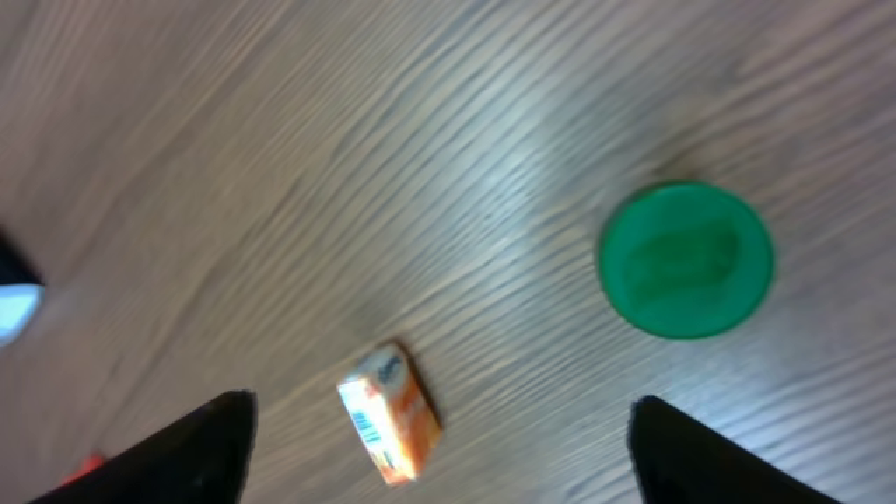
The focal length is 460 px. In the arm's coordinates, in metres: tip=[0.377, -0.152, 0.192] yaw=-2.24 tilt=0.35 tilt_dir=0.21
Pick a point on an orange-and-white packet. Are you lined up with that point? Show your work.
Orange-and-white packet: at (384, 398)
Where the gripper would land: (532, 243)
Offset right in the picture ≈ -0.082 m
Offset up in the picture ≈ -0.094 m
Picture right, in the arm's axes = (cos(yaw), sin(yaw)) = (cos(-2.24), sin(-2.24)) = (-0.620, -0.784)
Picture up, in the arm's axes = (-sin(yaw), cos(yaw)) = (0.784, -0.620)
Move = offset right * picture right + offset up * picture up = -0.082 * (-0.620, -0.784) + (-0.094) * (0.784, -0.620) = (-0.023, 0.123) m
New position = tip + move = (0.377, -0.152) + (-0.023, 0.123) = (0.354, -0.029) m
Length of the move = sqrt((-0.023)^2 + 0.123^2) = 0.125 m
Lined up (within 0.02 m)? 0.125 >= 0.02, so no
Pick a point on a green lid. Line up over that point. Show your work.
Green lid: at (686, 256)
Where the gripper would land: (532, 243)
Offset right in the picture ≈ 0.068 m
Offset up in the picture ≈ 0.013 m, after correcting for the viewing angle (in raw pixels, the point is below the landing spot)
Picture right, in the arm's axes = (cos(yaw), sin(yaw)) = (cos(-2.24), sin(-2.24)) = (-0.620, -0.784)
Picture up, in the arm's axes = (-sin(yaw), cos(yaw)) = (0.784, -0.620)
Move = offset right * picture right + offset up * picture up = 0.068 * (-0.620, -0.784) + 0.013 * (0.784, -0.620) = (-0.032, -0.061) m
New position = tip + move = (0.377, -0.152) + (-0.032, -0.061) = (0.345, -0.213) m
Length of the move = sqrt((-0.032)^2 + (-0.061)^2) = 0.069 m
Lined up to begin with (within 0.02 m)? 0.069 >= 0.02, so no
